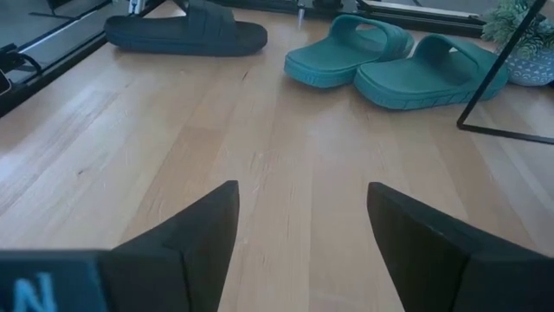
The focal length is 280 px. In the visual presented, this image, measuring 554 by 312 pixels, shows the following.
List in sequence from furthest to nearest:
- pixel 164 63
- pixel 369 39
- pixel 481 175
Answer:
pixel 369 39 > pixel 164 63 > pixel 481 175

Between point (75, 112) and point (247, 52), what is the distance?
0.821 feet

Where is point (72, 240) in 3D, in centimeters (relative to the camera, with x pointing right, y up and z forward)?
(-15.2, -6.3, 20.7)

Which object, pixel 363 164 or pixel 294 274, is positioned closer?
pixel 294 274

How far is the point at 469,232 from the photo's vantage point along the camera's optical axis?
2.69 inches

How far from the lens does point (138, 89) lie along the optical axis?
0.36 m

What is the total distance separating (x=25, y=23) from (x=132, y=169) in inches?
85.92

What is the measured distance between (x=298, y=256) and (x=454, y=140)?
0.24 metres

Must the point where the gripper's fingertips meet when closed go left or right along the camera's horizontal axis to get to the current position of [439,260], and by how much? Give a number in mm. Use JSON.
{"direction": "right", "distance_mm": 28}

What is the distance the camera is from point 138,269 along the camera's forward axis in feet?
0.14

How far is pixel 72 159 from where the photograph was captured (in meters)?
0.27

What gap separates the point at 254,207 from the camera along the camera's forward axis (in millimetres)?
241

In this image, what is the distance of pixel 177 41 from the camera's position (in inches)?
16.36

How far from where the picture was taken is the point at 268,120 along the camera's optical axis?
33.2 cm

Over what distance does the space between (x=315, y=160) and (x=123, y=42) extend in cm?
34.4

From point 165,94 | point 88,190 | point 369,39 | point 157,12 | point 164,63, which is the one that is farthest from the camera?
point 157,12

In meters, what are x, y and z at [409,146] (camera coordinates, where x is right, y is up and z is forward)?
(0.147, 0.010, 0.315)

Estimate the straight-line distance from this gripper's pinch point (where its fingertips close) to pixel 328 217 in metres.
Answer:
0.14

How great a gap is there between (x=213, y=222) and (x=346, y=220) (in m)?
0.18

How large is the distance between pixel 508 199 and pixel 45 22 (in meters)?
2.39

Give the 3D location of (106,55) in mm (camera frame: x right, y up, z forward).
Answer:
(-255, 147, 416)

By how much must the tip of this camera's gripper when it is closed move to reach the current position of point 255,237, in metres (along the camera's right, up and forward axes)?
(-0.028, -0.046, 0.111)

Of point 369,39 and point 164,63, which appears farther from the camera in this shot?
point 369,39

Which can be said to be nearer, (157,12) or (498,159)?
(498,159)

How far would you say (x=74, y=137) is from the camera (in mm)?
287

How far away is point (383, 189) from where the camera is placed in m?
0.10

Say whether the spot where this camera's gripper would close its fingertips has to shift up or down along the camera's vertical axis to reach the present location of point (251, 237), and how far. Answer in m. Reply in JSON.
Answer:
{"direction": "down", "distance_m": 0.045}
